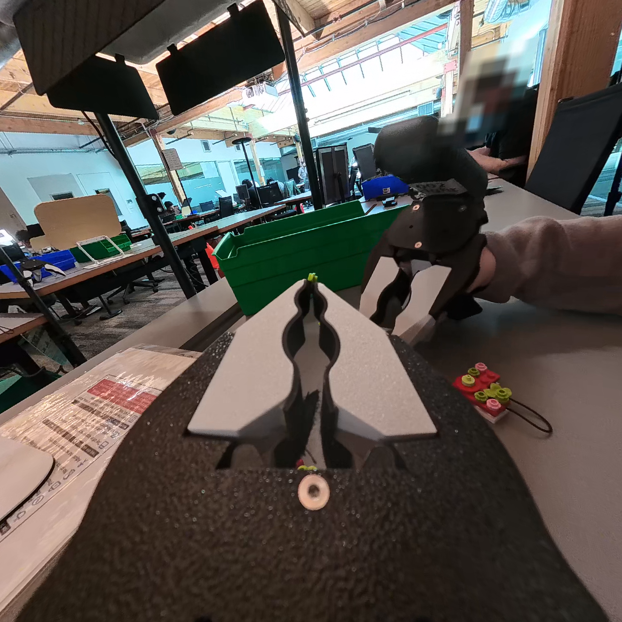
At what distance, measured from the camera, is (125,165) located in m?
0.436

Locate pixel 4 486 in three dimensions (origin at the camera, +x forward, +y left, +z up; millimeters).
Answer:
(202, 238, -136)

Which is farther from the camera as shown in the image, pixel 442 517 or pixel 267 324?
pixel 267 324

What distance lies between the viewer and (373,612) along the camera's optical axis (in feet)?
0.122

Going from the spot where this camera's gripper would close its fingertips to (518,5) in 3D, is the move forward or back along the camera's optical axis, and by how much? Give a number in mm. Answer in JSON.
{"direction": "forward", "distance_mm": 3899}

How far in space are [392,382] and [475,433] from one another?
0.90 inches

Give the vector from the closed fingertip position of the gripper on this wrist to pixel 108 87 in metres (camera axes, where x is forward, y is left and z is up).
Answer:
(0.239, 0.303, 0.319)

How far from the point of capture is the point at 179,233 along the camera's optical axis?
6.865 feet

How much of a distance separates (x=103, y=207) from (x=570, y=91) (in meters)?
2.226

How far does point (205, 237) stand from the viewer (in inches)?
81.65

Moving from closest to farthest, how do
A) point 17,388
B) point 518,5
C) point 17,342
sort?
point 17,342 → point 17,388 → point 518,5

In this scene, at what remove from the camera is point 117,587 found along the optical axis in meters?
0.039

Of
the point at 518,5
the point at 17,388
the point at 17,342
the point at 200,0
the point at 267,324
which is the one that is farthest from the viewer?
the point at 518,5

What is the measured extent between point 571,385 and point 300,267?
297 mm

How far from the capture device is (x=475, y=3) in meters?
4.296

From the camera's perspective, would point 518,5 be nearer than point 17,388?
No

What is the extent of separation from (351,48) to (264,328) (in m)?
6.607

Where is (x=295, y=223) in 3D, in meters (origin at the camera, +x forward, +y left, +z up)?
(0.529, 0.031, 0.178)

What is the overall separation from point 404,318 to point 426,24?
714.1 centimetres

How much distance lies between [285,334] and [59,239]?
180.9 centimetres

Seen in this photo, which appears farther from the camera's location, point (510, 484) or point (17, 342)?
point (17, 342)

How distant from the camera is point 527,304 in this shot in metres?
0.273

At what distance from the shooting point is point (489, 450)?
0.060 metres

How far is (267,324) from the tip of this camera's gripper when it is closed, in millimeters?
58

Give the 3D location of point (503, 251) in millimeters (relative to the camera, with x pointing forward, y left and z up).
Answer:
(223, -164, 51)

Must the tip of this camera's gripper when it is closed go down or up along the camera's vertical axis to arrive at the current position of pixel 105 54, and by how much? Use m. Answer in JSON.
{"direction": "up", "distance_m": 0.389}

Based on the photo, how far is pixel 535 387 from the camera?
18.7 cm
